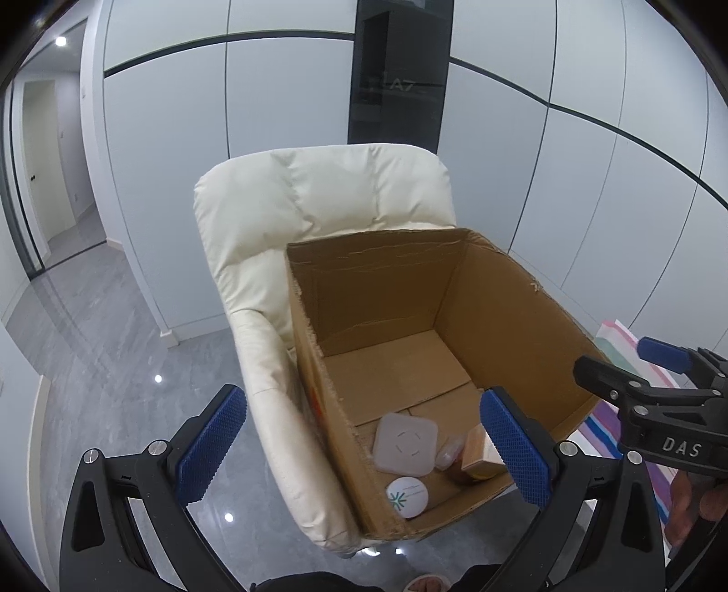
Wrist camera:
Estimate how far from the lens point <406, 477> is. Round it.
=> 30cm
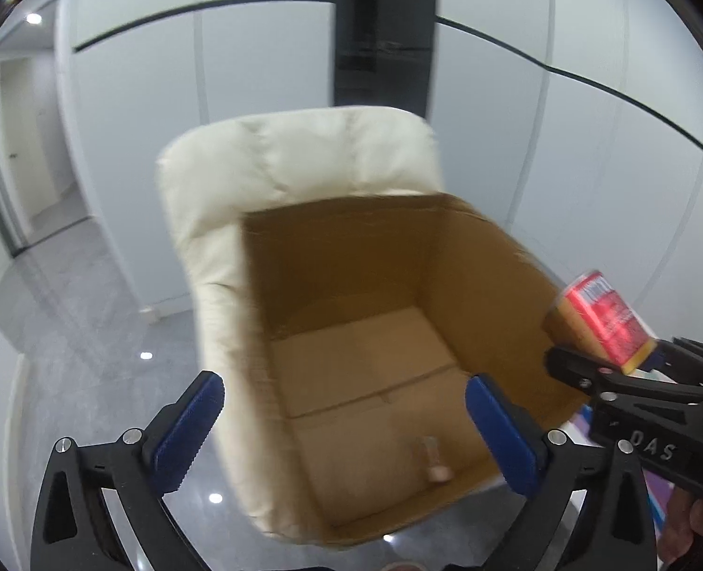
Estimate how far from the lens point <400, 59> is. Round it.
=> 77cm
